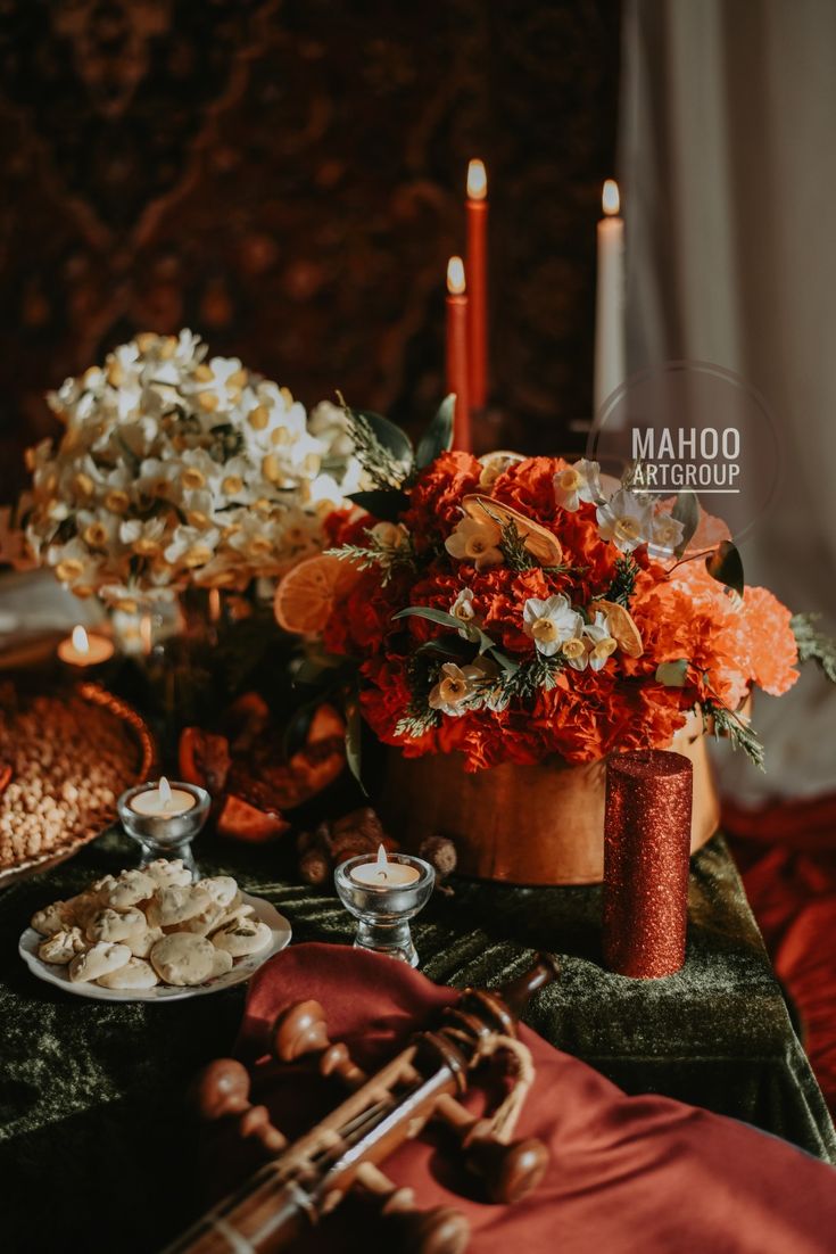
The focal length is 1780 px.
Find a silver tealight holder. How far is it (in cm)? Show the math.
Pixel: (385, 899)
Endpoints: (379, 848), (395, 957)
Apparent size = √((395 − 379)² + (957 − 848)²) = 110 px
Actual size ≈ 7.0 cm
Depth = focal length × actual size ÷ apparent size = 1780 × 7.0 ÷ 110 = 113.3 cm
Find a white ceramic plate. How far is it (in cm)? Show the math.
Pixel: (163, 991)
Endpoints: (33, 973), (288, 943)
Apparent size = √((288 − 33)² + (973 − 943)²) = 257 px
Actual size ≈ 16.3 cm
Depth = focal length × actual size ÷ apparent size = 1780 × 16.3 ÷ 257 = 112.9 cm
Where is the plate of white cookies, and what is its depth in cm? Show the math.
Pixel: (155, 935)
Endpoints: (19, 946), (290, 925)
Apparent size = √((290 − 19)² + (946 − 925)²) = 272 px
Actual size ≈ 17.3 cm
Depth = focal length × actual size ÷ apparent size = 1780 × 17.3 ÷ 272 = 113.2 cm
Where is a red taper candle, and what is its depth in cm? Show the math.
Pixel: (478, 283)
Endpoints: (476, 161), (478, 409)
Apparent size = √((478 − 476)² + (409 − 161)²) = 248 px
Actual size ≈ 23.1 cm
Depth = focal length × actual size ÷ apparent size = 1780 × 23.1 ÷ 248 = 165.8 cm
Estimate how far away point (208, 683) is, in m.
1.459
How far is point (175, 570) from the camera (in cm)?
136.4
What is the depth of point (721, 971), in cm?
116.0
